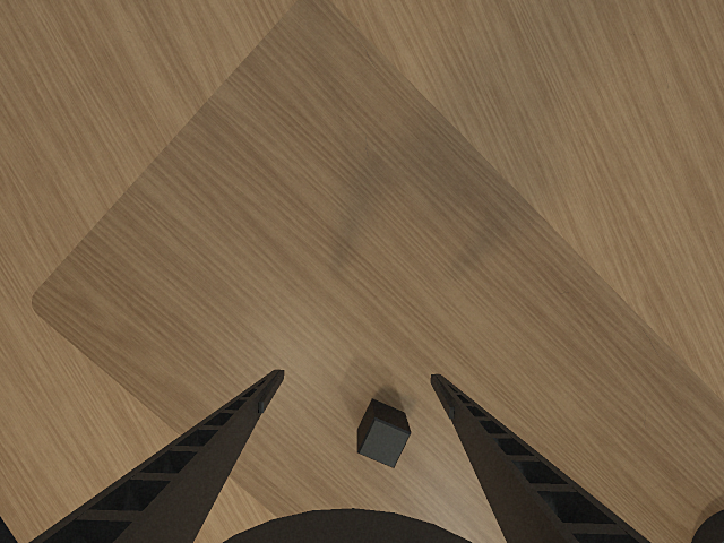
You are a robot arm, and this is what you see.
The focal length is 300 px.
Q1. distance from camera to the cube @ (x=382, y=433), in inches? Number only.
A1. 9.5

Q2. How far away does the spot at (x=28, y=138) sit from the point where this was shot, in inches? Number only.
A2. 9.9

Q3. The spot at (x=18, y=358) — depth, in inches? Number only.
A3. 10.4

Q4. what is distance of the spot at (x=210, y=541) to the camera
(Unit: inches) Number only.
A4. 11.0

